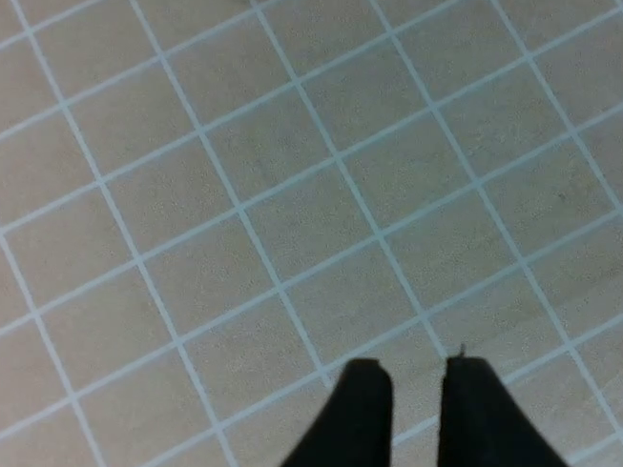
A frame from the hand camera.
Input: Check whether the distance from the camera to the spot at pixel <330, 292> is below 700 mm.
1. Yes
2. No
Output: 1
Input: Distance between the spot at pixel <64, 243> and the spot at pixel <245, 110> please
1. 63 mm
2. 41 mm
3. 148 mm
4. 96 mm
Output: 4
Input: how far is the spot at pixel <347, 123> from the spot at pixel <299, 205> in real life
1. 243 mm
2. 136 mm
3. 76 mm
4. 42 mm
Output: 4
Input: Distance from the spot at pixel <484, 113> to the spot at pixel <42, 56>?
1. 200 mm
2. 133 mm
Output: 1
